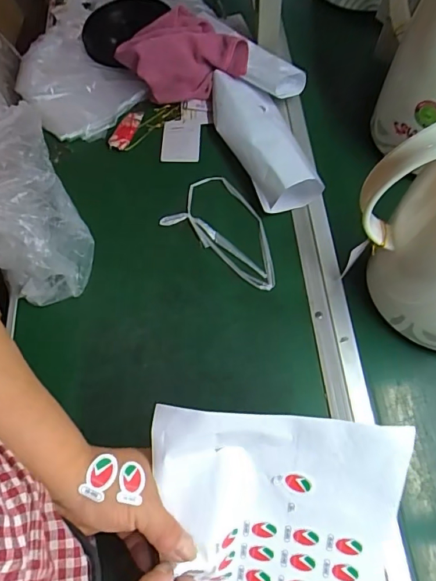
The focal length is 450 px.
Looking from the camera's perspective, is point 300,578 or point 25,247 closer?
point 300,578

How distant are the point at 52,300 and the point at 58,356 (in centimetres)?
7.1

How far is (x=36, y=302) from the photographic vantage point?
510 millimetres

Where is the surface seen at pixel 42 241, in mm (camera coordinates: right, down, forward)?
(-171, -48, 438)

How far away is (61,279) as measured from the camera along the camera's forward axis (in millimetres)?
485

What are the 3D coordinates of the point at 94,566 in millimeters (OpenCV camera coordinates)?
(-80, 179, 292)

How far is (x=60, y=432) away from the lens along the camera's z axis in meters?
0.314

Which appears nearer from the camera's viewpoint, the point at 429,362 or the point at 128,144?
the point at 429,362

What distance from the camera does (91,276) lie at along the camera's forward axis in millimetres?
517

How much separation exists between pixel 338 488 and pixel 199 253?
0.972 feet

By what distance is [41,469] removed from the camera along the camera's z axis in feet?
0.982

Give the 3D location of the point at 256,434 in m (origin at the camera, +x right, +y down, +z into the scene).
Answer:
(0.028, 0.106, 0.330)

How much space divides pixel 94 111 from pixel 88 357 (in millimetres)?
353

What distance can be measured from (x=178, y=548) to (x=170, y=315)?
0.237 metres

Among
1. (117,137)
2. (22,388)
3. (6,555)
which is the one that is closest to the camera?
(6,555)

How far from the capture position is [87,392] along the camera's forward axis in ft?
1.510

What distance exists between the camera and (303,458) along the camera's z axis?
0.336m

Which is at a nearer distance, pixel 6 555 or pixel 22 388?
pixel 6 555

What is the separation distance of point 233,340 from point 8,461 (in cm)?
26.2

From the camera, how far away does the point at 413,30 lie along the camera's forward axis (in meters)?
0.487

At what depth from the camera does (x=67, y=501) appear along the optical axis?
0.305m

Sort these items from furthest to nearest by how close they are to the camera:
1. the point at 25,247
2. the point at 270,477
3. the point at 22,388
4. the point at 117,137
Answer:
the point at 117,137 → the point at 25,247 → the point at 270,477 → the point at 22,388

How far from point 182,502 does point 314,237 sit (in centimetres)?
32.5
